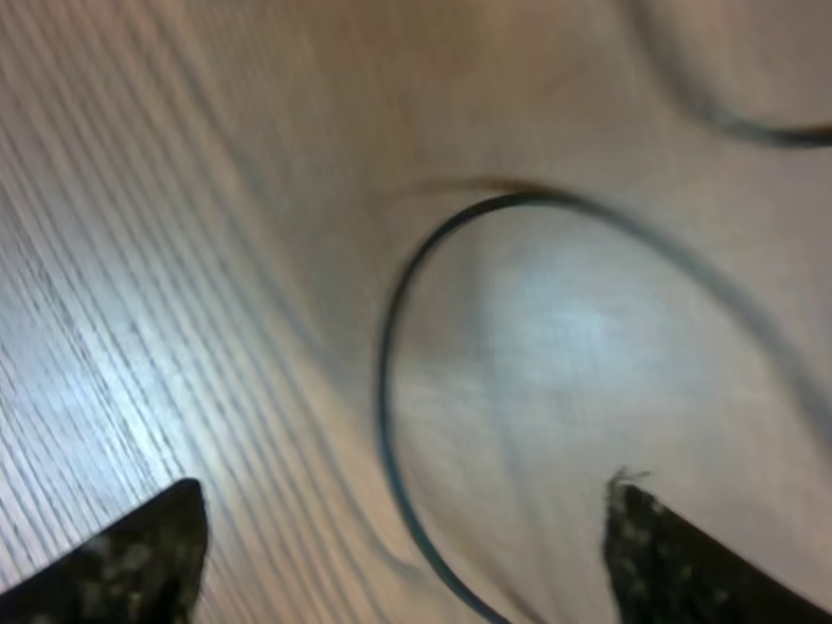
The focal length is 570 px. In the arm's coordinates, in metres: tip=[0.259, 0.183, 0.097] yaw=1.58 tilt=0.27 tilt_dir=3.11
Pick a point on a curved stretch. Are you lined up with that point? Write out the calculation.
Curved stretch: at (729, 296)
Where the gripper would land: (406, 346)
Gap right in the picture ≈ 0.113 m
Gap up in the picture ≈ 0.020 m
Picture right, in the arm's axes = (cos(yaw), sin(yaw)) = (cos(1.58), sin(1.58)) = (-0.009, 1.000)
Picture up, in the arm's axes = (-sin(yaw), cos(yaw)) = (-1.000, -0.009)
Move = gap right * picture right + gap up * picture up = 0.113 * (-0.009, 1.000) + 0.020 * (-1.000, -0.009) = (-0.021, 0.113) m
Target = tip + move = (0.259, 0.183) + (-0.021, 0.113) = (0.238, 0.296) m
Length of the move = sqrt((-0.021)^2 + 0.113^2) = 0.115 m
Lined up (within 0.02 m)? 0.115 >= 0.02, so no
